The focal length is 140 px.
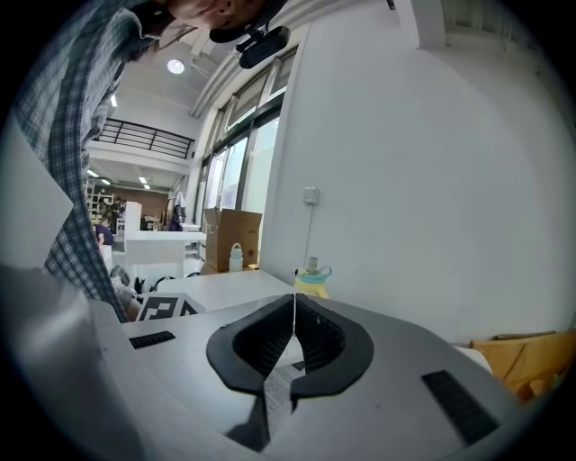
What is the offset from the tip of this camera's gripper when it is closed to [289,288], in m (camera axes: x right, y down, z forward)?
(-0.009, 0.256, 0.559)

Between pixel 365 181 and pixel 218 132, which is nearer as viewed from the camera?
pixel 365 181

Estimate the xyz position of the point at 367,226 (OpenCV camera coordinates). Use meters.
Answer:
(0.332, -0.009, 0.556)

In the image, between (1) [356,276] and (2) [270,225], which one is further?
(2) [270,225]

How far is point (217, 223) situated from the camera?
0.818 metres

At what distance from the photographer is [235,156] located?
2.075 meters

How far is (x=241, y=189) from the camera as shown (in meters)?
1.790

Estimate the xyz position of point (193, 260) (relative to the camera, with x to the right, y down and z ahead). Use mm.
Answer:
(-2008, 650, 2362)

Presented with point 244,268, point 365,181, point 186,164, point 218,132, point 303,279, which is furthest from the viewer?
point 186,164

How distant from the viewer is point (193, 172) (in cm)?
327.2

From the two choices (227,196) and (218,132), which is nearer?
(227,196)

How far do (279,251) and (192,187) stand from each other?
3.904m

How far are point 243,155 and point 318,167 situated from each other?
149.2 centimetres

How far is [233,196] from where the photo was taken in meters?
1.938

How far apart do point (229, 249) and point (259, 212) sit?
0.775 metres

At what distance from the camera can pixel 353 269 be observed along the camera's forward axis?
0.586m

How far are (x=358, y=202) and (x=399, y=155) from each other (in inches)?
11.26

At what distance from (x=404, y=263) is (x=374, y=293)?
0.181 metres

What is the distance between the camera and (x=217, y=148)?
2572 millimetres

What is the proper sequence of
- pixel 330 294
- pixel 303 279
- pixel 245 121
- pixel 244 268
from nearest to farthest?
1. pixel 303 279
2. pixel 330 294
3. pixel 244 268
4. pixel 245 121

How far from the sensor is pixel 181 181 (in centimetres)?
390.3

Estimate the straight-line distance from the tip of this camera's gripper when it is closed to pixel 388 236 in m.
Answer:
0.565

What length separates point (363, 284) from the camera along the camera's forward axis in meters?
0.550

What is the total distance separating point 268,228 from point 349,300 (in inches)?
25.84

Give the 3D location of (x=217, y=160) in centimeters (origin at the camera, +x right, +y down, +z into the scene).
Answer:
(-176.2, -159.4, 277.1)

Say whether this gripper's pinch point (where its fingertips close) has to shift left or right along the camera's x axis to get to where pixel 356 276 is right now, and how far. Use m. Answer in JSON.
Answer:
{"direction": "right", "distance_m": 0.302}

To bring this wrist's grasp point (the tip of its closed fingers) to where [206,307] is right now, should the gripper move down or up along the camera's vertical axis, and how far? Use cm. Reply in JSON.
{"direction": "down", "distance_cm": 23.3}
